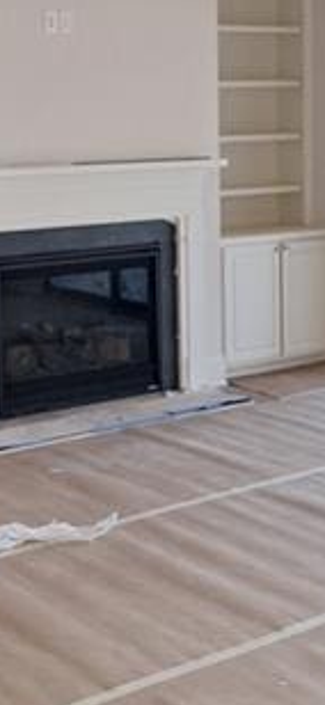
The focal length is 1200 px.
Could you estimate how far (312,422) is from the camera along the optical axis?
580cm

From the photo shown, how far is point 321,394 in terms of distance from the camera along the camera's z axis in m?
6.35

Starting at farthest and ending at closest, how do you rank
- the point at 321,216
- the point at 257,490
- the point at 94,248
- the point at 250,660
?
the point at 321,216, the point at 94,248, the point at 257,490, the point at 250,660

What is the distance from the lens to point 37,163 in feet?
18.8

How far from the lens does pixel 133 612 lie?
3.68 metres

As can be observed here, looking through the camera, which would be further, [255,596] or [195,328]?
[195,328]

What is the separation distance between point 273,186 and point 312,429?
6.75 ft

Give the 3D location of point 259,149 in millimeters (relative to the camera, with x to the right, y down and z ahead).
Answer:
(604, -1256, 7327)

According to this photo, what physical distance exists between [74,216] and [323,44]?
83.0 inches

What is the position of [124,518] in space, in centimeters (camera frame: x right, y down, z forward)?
(-14, 60, 449)

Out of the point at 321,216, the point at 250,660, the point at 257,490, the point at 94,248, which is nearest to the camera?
the point at 250,660

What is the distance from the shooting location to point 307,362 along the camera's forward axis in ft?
23.3

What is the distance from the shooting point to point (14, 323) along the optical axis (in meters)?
5.85

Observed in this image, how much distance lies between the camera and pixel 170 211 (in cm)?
621

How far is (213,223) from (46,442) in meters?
1.63

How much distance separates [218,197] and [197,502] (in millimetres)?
2268

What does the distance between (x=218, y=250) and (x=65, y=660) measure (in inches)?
135

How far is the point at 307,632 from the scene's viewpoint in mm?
3526

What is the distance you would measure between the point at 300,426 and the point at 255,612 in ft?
6.99

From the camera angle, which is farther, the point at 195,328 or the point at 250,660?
the point at 195,328

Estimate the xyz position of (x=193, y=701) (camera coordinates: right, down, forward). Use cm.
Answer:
(8, 88, 316)

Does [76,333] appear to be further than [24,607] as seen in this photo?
Yes

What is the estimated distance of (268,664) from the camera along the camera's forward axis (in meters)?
3.35
